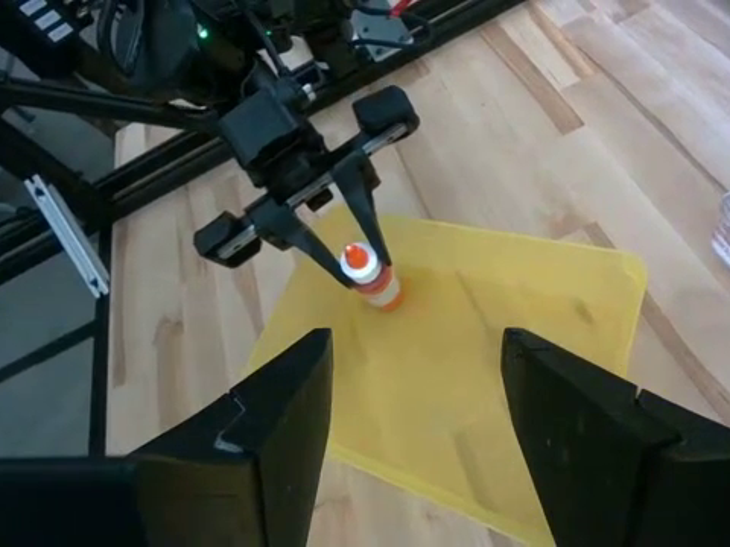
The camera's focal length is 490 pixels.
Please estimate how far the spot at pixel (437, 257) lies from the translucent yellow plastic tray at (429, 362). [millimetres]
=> about 88 mm
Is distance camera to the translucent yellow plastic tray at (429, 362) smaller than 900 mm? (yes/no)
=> yes
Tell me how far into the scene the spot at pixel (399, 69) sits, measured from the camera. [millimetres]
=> about 582 mm
